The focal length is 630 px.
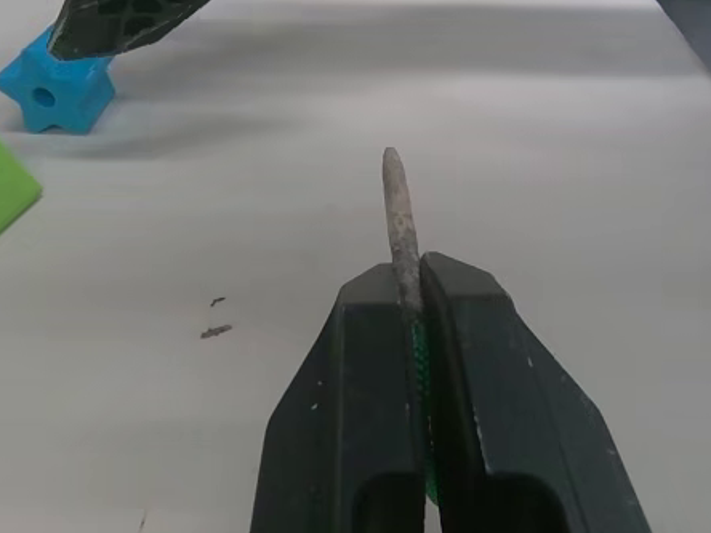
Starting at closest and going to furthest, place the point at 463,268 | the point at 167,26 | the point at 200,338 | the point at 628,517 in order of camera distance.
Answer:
1. the point at 628,517
2. the point at 463,268
3. the point at 200,338
4. the point at 167,26

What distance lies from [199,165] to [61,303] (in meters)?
0.06

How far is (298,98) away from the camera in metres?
0.23

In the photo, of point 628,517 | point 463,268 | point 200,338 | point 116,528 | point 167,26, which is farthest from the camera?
point 167,26

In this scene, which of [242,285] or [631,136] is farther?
[631,136]

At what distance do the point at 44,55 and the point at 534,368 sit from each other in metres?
0.20

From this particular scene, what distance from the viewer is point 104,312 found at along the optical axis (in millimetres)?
159

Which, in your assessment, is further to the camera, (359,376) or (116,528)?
(116,528)

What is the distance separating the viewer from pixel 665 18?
27.4 centimetres

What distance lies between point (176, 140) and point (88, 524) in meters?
0.13

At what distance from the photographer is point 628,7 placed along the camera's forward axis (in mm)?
283

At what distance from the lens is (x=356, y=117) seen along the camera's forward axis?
21.9 centimetres

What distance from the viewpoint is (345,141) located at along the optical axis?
0.685 ft

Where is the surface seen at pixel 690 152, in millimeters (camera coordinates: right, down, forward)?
(109, -37, 203)

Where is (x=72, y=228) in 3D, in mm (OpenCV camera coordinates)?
(-82, -11, 183)

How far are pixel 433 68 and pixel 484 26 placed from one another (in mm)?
46

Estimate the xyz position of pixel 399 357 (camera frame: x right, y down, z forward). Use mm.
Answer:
(5, 10, 70)

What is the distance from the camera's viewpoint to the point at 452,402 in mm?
68

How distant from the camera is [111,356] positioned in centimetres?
14.9

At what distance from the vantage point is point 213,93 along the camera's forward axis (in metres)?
0.23

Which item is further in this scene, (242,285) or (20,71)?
(20,71)

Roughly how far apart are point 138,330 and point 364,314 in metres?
0.10

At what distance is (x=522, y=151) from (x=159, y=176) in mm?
117
